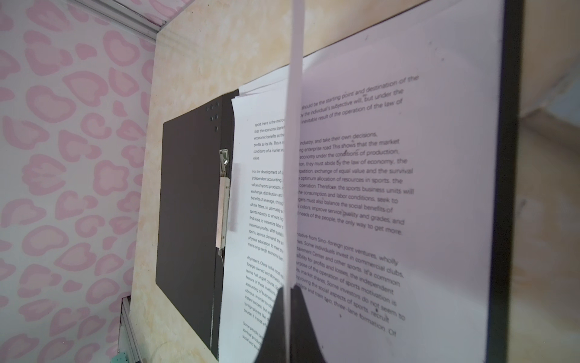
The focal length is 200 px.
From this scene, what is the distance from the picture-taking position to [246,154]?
0.220 m

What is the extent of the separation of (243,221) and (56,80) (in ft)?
1.896

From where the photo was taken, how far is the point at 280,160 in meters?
0.186

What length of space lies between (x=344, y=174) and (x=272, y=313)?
0.097 meters

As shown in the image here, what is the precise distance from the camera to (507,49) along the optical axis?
9.3 cm

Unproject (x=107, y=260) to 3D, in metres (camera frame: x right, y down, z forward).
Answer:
(-0.519, 0.210, 0.582)

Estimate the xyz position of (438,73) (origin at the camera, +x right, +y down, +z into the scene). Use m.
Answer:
(0.081, -0.055, 0.110)

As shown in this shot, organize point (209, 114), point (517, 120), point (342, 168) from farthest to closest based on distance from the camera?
1. point (209, 114)
2. point (342, 168)
3. point (517, 120)

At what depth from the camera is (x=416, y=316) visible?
112 mm

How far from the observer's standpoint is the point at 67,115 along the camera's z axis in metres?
0.474

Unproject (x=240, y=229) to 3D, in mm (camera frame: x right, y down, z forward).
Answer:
(-52, 48, 220)

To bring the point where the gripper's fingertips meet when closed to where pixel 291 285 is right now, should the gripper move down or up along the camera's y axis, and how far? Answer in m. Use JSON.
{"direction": "down", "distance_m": 0.031}

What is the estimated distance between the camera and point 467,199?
0.100m

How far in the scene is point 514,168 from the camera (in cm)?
9.1

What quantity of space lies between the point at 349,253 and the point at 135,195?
0.673 metres

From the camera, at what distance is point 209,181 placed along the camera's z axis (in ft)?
0.912

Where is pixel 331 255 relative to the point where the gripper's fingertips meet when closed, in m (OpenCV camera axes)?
(0.033, -0.001, 0.054)

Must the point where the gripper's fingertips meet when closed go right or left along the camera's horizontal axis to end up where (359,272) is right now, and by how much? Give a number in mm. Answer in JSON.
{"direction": "right", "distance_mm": 48}

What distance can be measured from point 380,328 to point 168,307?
15.38 inches

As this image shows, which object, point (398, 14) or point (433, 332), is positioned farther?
point (398, 14)

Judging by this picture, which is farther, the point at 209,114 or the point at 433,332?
the point at 209,114

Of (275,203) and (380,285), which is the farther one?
(275,203)

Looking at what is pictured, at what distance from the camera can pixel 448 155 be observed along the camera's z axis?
10.5 cm

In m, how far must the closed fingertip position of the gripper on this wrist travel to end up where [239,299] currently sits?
0.151

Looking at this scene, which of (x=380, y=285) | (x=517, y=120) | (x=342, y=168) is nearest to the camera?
(x=517, y=120)

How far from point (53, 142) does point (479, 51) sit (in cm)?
73.2

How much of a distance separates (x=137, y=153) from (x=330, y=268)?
647mm
